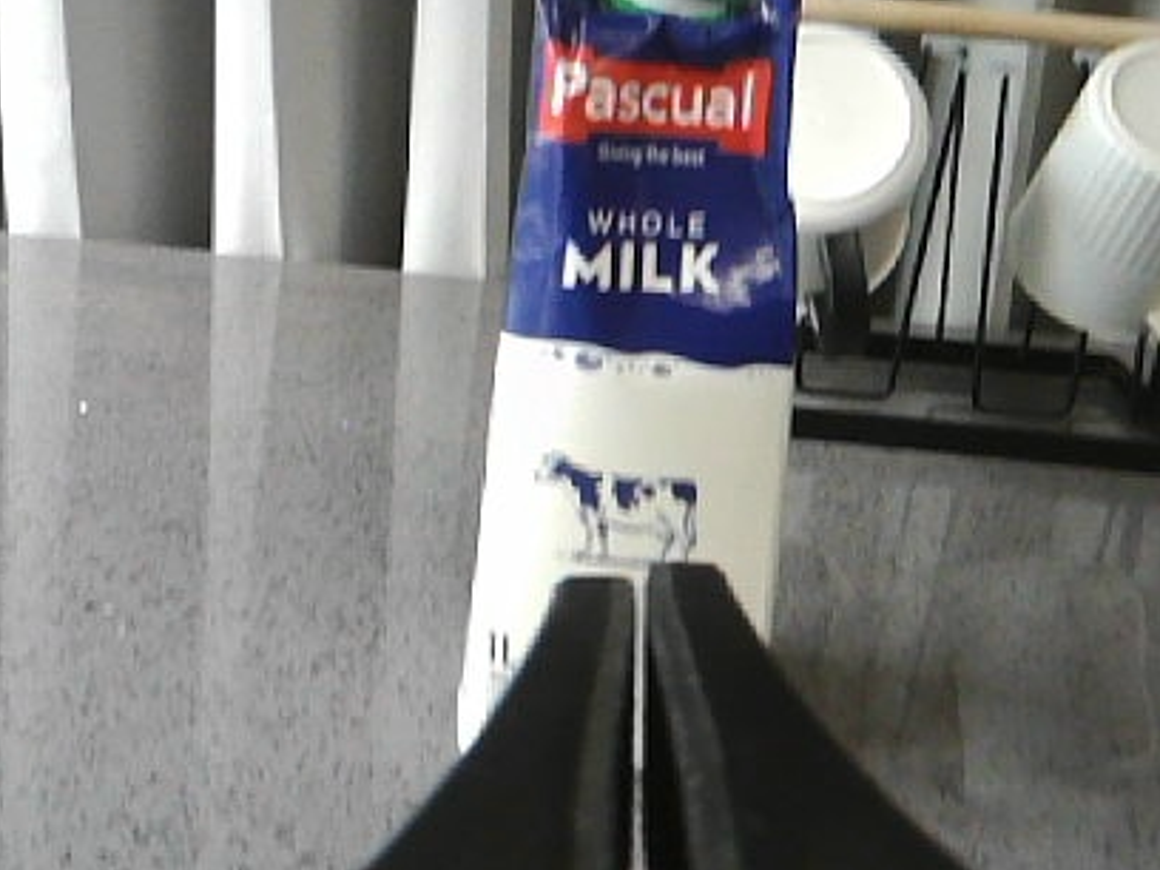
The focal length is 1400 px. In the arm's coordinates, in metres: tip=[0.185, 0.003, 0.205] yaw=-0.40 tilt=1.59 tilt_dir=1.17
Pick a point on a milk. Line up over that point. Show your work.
Milk: pixel (629, 407)
Where the gripper would land: below the image
Error right in the image ≈ 0.002 m
Error up in the image ≈ 0.186 m
Image right, in the arm's axes = (cos(yaw), sin(yaw)) = (cos(-0.40), sin(-0.40)) = (0.921, -0.389)
Image up, in the arm's axes = (-sin(yaw), cos(yaw)) = (0.389, 0.921)
Move = error right × image right + error up × image up = 0.002 × (0.921, -0.389) + 0.186 × (0.389, 0.921) = (0.074, 0.171) m
Goal = tip + move = (0.185, 0.003) + (0.074, 0.171) = (0.259, 0.174) m
Distance to move = √(0.074² + 0.171²) = 0.186 m
Lined up before the move (within 0.02 m)? 0.186 ≥ 0.02, so no
